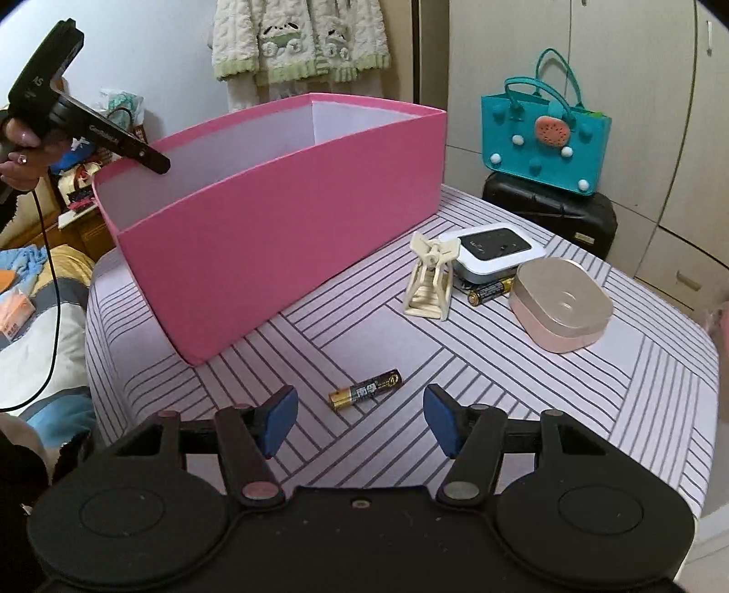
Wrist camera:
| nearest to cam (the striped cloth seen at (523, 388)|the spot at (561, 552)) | spot at (561, 552) |
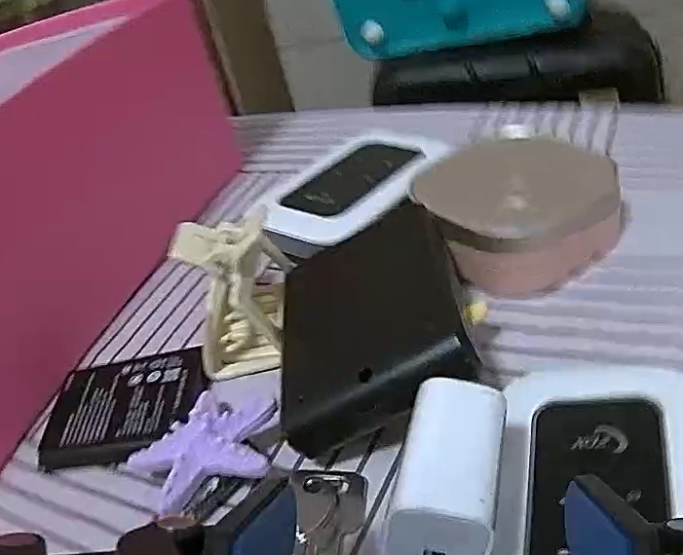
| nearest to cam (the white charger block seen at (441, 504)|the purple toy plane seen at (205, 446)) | white charger block |
